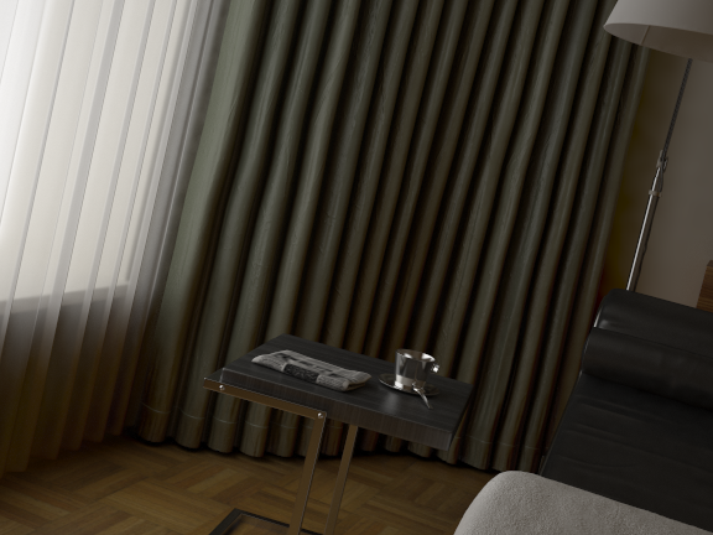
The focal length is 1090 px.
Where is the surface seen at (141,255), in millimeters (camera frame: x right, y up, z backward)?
(-605, 35, -3107)

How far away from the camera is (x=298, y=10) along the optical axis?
328cm

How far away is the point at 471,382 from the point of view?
3775 millimetres

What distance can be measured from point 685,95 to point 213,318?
191cm

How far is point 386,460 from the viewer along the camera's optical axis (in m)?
3.75

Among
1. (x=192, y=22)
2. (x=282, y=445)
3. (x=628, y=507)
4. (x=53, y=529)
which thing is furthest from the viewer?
(x=282, y=445)

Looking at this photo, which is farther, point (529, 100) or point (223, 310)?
point (529, 100)

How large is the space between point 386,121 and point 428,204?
352 mm

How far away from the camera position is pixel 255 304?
334cm

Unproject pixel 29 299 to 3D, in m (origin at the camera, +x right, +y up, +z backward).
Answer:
(-0.80, -0.07, -2.70)

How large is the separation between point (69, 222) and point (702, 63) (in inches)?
93.8

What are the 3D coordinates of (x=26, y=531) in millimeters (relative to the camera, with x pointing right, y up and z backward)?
(-766, -612, -2609)

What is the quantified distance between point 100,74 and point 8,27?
1.21ft

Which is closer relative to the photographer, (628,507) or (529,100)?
(628,507)

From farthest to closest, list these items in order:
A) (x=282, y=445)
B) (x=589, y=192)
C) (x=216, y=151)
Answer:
1. (x=589, y=192)
2. (x=282, y=445)
3. (x=216, y=151)

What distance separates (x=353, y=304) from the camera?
3.55 metres

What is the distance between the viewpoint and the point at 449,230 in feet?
12.0

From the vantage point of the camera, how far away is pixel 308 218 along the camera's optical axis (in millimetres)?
3335

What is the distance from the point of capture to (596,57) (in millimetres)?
3696

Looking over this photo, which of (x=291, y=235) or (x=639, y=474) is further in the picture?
(x=291, y=235)

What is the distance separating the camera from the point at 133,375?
10.7ft

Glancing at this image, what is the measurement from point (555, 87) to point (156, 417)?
5.59 ft

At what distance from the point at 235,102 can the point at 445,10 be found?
77 centimetres
